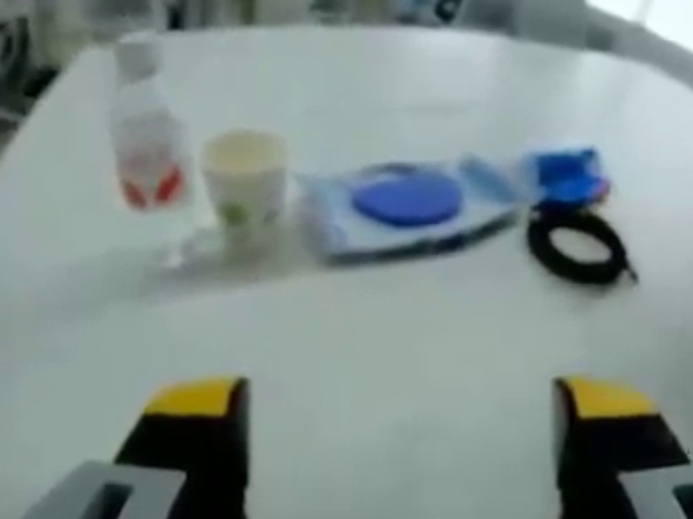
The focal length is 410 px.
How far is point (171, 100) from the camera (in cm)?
51.2
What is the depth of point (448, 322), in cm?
27.8
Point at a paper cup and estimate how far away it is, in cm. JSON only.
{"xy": [242, 161], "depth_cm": 27.6}
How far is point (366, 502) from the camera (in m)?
0.170
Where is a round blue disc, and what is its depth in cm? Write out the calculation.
Pixel: (412, 196)
Edge pixels: (353, 199), (462, 199)
Span in pixels = 462 - 353 = 109 px
Real span ≈ 10.2 cm
Depth = focal length * real span / span in pixels = 410 * 10.2 / 109 = 38.4 cm
